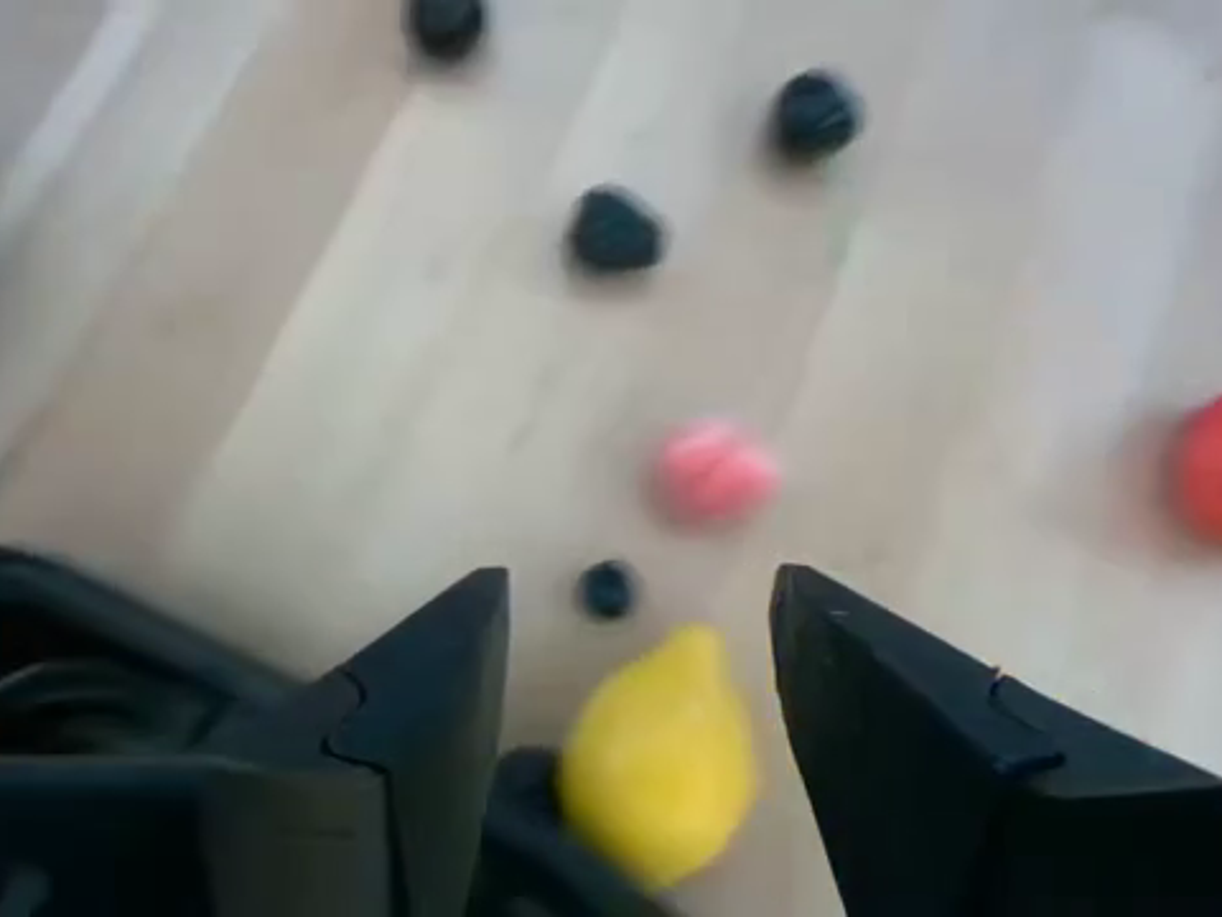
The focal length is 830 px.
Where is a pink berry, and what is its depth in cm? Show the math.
Location: (716, 472)
Endpoints: (668, 519), (750, 436)
Apparent size = √((750 - 668)² + (519 - 436)²) = 117 px
Real size ≈ 3.2 cm
Distance from the camera = focal length × real size / apparent size = 830 × 3.2 / 117 = 22.7 cm
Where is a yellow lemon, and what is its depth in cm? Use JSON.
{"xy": [658, 750], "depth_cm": 18.7}
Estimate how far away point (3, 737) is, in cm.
18.6
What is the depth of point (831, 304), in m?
0.244
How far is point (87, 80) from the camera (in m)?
0.244
